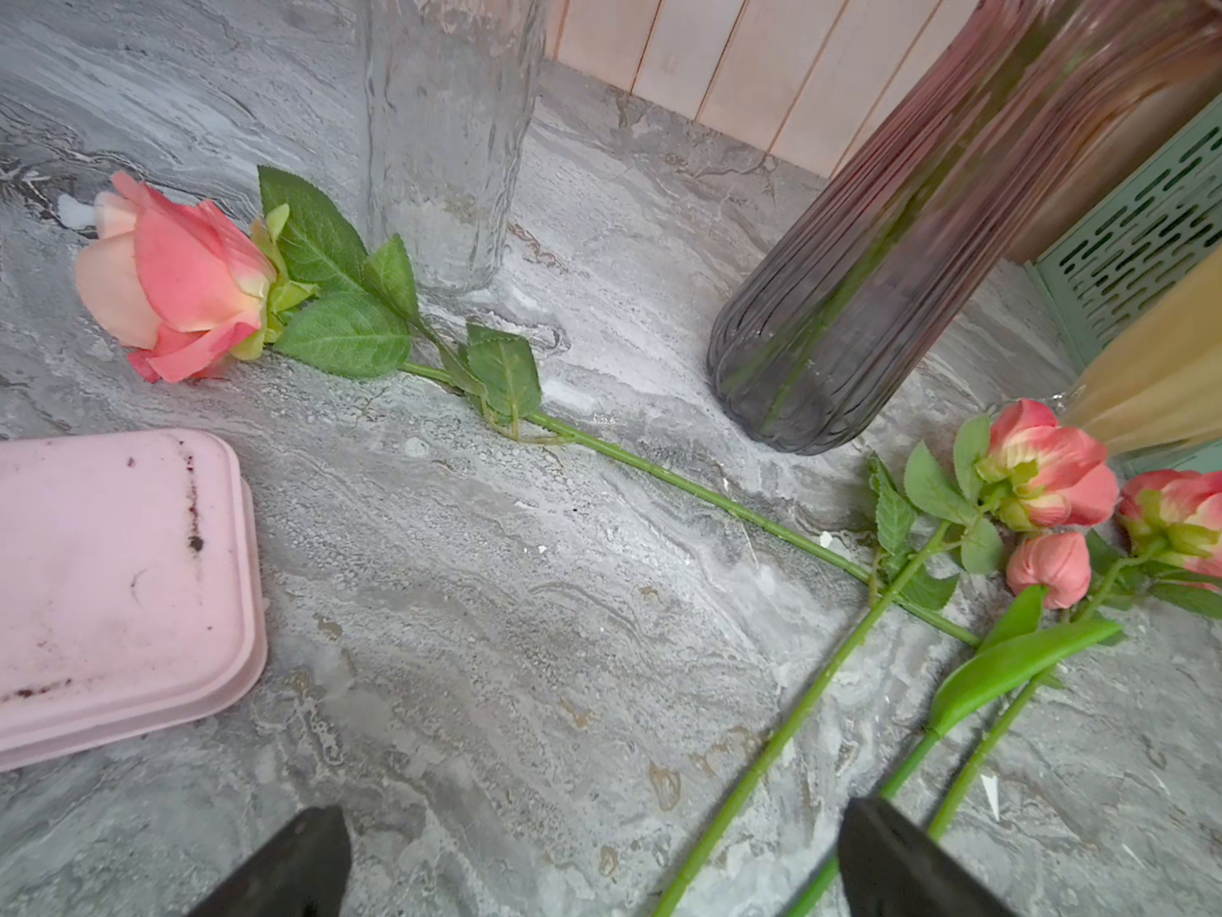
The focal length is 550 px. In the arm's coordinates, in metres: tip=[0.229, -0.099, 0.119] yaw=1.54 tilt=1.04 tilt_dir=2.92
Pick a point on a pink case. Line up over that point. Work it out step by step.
Pink case: pixel (38, 579)
Spot straight below the gripper: (488, 841)
Offset right in the image ≈ -0.139 m
Offset up in the image ≈ 0.059 m
Image right, in the arm's axes = (cos(yaw), sin(yaw)) = (cos(1.54), sin(1.54)) = (0.031, 1.000)
Image up, in the arm's axes = (-sin(yaw), cos(yaw)) = (-1.000, 0.031)
Move = offset right * image right + offset up * image up = -0.139 * (0.031, 1.000) + 0.059 * (-1.000, 0.031) = (-0.063, -0.137) m
Goal = tip + move = (0.229, -0.099) + (-0.063, -0.137) = (0.166, -0.236) m
Distance to move = sqrt((-0.063)^2 + (-0.137)^2) = 0.151 m
Lined up before moving (within 0.02 m)? 0.151 >= 0.02, so no
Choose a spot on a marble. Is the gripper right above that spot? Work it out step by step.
Marble: pixel (549, 645)
Spot straight below the gripper: (488, 841)
Offset right in the image ≈ 0.018 m
Offset up in the image ≈ 0.065 m
Image right, in the arm's axes = (cos(yaw), sin(yaw)) = (cos(1.54), sin(1.54)) = (0.031, 1.000)
Image up, in the arm's axes = (-sin(yaw), cos(yaw)) = (-1.000, 0.031)
Move = offset right * image right + offset up * image up = 0.018 * (0.031, 1.000) + 0.065 * (-1.000, 0.031) = (-0.064, 0.020) m
Goal = tip + move = (0.229, -0.099) + (-0.064, 0.020) = (0.165, -0.079) m
Distance to move = sqrt((-0.064)^2 + 0.020^2) = 0.067 m
Lined up (within 0.02 m)? 0.067 >= 0.02, so no
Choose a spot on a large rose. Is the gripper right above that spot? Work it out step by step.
Large rose: pixel (175, 276)
Spot straight below the gripper: (488, 841)
Offset right in the image ≈ -0.134 m
Offset up in the image ≈ 0.161 m
Image right, in the arm's axes = (cos(yaw), sin(yaw)) = (cos(1.54), sin(1.54)) = (0.031, 1.000)
Image up, in the arm's axes = (-sin(yaw), cos(yaw)) = (-1.000, 0.031)
Move = offset right * image right + offset up * image up = -0.134 * (0.031, 1.000) + 0.161 * (-1.000, 0.031) = (-0.165, -0.129) m
Goal = tip + move = (0.229, -0.099) + (-0.165, -0.129) = (0.064, -0.228) m
Distance to move = sqrt((-0.165)^2 + (-0.129)^2) = 0.209 m
Lined up (within 0.02 m)? 0.209 >= 0.02, so no
